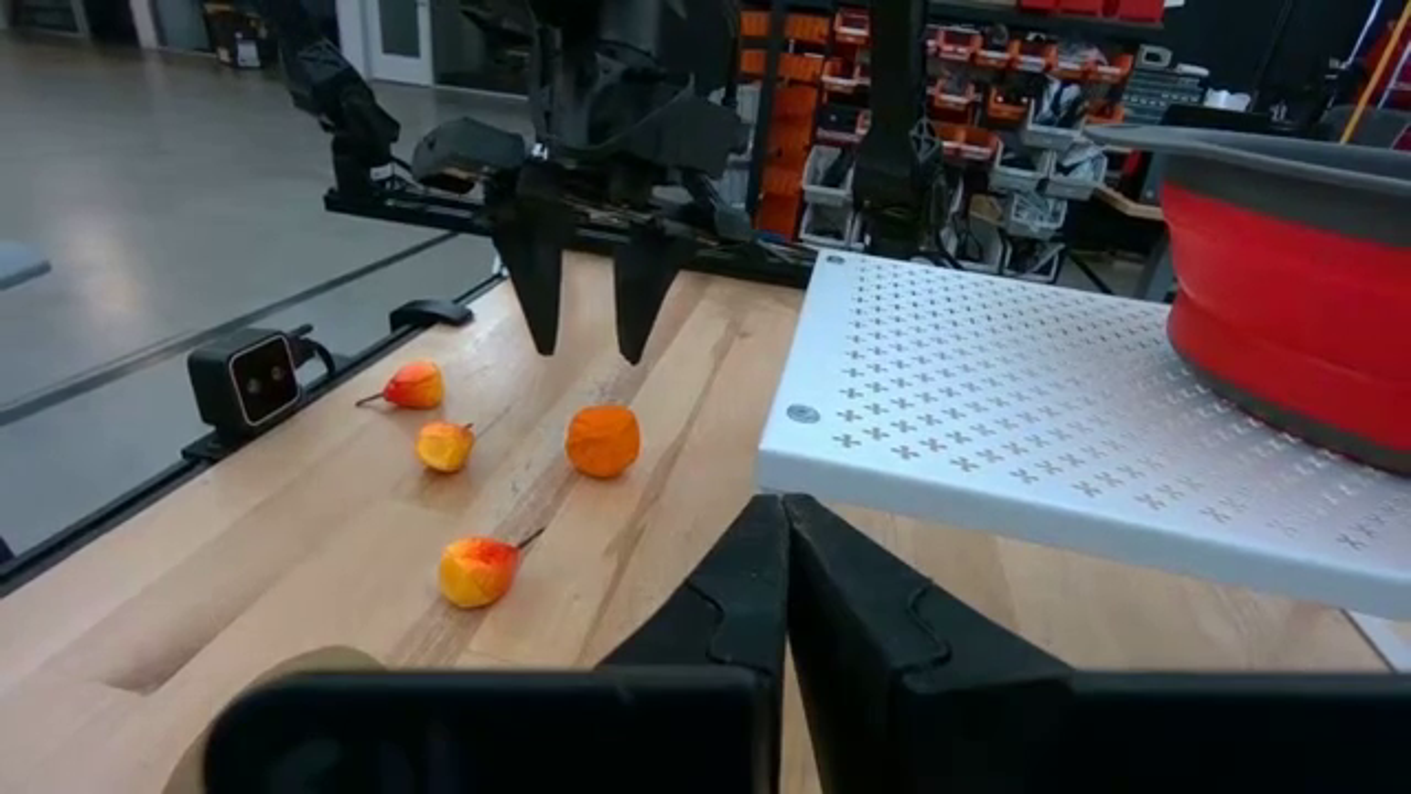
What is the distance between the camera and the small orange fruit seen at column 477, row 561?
about 30.3 cm
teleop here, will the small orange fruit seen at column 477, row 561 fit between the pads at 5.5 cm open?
yes
